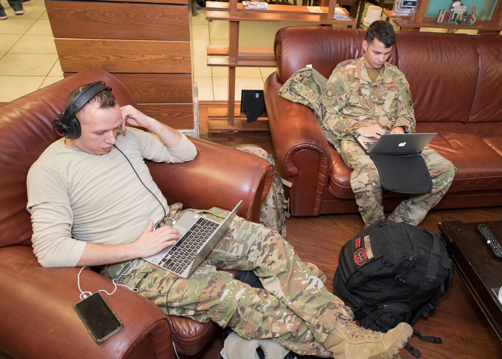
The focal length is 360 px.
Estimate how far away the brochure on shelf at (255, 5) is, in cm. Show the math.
Opposite edges: (243, 4), (267, 5)
Real size ~ 18.5 cm
Apparent size = sqrt((267 - 243)**2 + (5 - 4)**2) = 24 px
Depth = focal length * real size / apparent size = 360 * 18.5 / 24 = 277.5 cm
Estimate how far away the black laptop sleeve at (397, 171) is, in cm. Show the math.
Opposite edges: (370, 154), (431, 189)
Real size ~ 41.3 cm
Apparent size = sqrt((431 - 370)**2 + (189 - 154)**2) = 70 px
Depth = focal length * real size / apparent size = 360 * 41.3 / 70 = 212.4 cm
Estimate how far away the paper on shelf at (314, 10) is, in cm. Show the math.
Opposite edges: (306, 6), (322, 13)
Real size ~ 13.6 cm
Apparent size = sqrt((322 - 306)**2 + (13 - 6)**2) = 17 px
Depth = focal length * real size / apparent size = 360 * 13.6 / 17 = 288.0 cm
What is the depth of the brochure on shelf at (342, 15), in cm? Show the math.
Opposite edges: (333, 18), (350, 18)
Real size ~ 12.7 cm
Apparent size = 350 - 333 = 17 px
Depth = focal length * real size / apparent size = 360 * 12.7 / 17 = 268.9 cm
